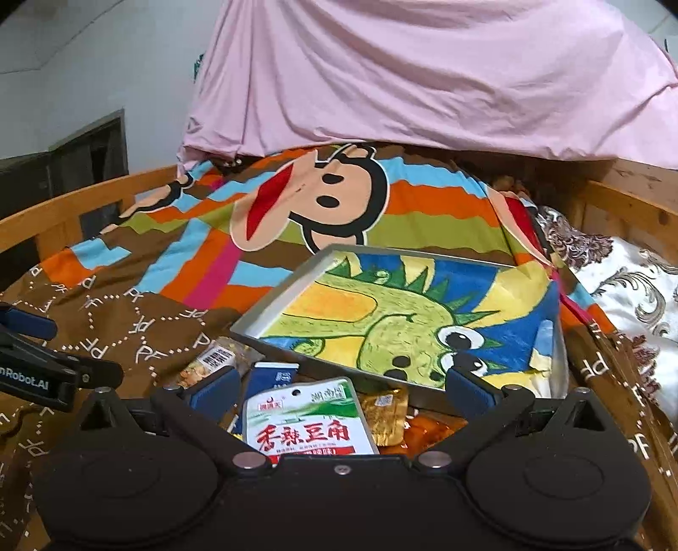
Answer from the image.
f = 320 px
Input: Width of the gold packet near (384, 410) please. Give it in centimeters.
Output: 3.1
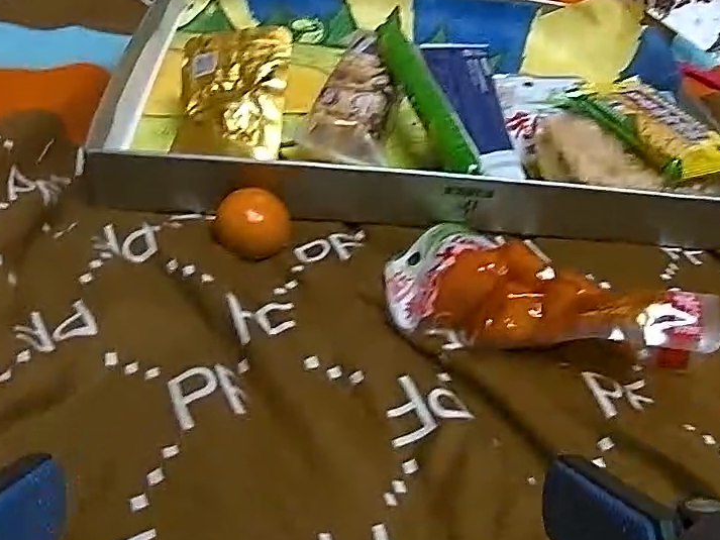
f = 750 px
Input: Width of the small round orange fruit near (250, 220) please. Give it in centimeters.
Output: 3.5
